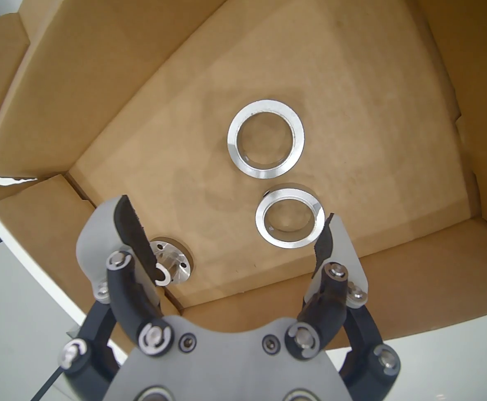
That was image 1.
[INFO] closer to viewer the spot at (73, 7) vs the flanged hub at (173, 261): The spot at (73, 7)
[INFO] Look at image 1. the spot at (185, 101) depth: 5.5 in
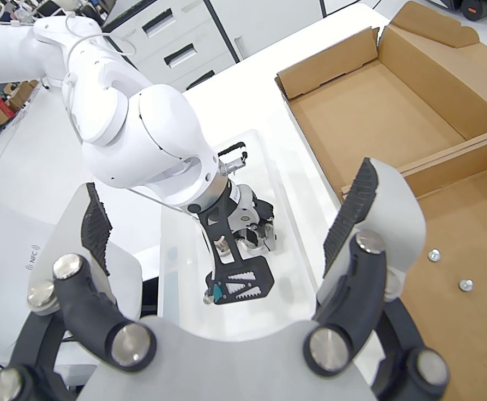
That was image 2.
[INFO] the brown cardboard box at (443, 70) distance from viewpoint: 14.8 in
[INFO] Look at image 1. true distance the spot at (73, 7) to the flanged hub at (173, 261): 7.5 in
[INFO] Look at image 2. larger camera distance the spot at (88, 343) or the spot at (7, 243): The spot at (7, 243)
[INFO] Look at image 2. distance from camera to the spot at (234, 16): 34.2 in
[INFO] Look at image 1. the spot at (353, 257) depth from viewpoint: 3.7 in
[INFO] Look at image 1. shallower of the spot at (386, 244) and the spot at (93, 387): The spot at (93, 387)
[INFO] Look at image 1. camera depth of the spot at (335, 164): 5.5 in
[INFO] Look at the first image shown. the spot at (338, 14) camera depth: 4.3 in
